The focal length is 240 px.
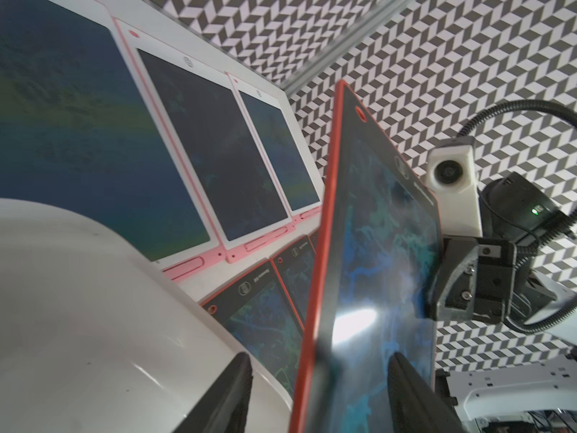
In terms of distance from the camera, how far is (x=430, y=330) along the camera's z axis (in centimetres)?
15.1

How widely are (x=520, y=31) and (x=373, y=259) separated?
0.748m

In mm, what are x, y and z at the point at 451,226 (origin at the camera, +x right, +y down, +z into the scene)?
(137, 8, 198)

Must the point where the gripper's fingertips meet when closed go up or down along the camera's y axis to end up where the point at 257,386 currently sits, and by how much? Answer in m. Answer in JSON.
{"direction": "down", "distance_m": 0.068}

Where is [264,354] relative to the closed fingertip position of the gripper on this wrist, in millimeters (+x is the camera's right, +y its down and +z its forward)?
(-31, 97, 185)

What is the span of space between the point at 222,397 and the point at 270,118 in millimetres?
584

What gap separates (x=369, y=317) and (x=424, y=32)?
74.1cm

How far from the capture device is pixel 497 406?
1.157 feet

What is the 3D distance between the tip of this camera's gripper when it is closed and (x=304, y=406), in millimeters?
25

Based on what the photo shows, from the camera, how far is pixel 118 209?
21.7 centimetres

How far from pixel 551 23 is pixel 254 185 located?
712 mm

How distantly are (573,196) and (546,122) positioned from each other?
0.565 feet

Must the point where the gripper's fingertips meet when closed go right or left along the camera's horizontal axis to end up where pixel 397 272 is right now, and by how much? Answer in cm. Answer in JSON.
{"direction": "right", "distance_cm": 5.5}

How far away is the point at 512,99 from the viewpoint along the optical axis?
1.817 ft

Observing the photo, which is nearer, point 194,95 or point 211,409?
point 211,409

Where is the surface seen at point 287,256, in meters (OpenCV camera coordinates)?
(0.000, 0.063, 0.402)

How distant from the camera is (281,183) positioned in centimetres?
50.3

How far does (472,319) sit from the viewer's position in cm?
19.1

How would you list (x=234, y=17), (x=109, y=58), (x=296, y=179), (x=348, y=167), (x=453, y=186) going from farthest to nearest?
(x=296, y=179), (x=234, y=17), (x=109, y=58), (x=453, y=186), (x=348, y=167)

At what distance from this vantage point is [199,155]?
0.329m

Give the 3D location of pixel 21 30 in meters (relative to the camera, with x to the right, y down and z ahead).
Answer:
(-0.212, -0.138, 0.205)

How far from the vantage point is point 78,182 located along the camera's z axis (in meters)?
0.199

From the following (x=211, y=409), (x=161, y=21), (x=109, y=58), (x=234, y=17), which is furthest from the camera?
(x=234, y=17)

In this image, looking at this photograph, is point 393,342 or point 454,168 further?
point 454,168

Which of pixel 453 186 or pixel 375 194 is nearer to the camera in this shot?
pixel 375 194

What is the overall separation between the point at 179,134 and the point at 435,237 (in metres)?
0.301

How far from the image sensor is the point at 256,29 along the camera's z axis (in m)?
0.496
